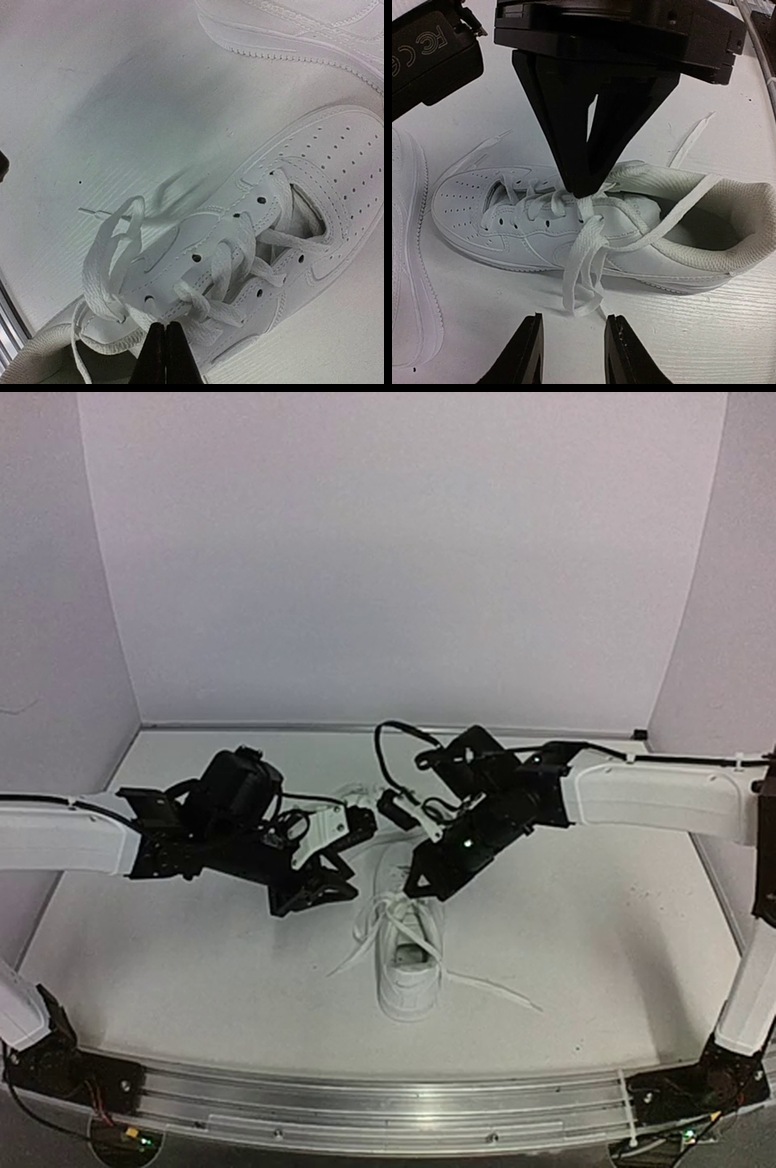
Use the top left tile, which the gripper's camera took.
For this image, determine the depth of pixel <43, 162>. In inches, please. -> 9.4 inches.
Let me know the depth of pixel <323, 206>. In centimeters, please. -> 11.8 centimeters.
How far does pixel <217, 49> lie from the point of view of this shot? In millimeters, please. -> 206 millimeters.
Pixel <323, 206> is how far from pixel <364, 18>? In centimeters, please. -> 10.3 centimeters.
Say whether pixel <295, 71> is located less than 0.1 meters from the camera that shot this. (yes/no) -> No.
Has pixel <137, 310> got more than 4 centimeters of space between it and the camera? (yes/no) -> Yes.
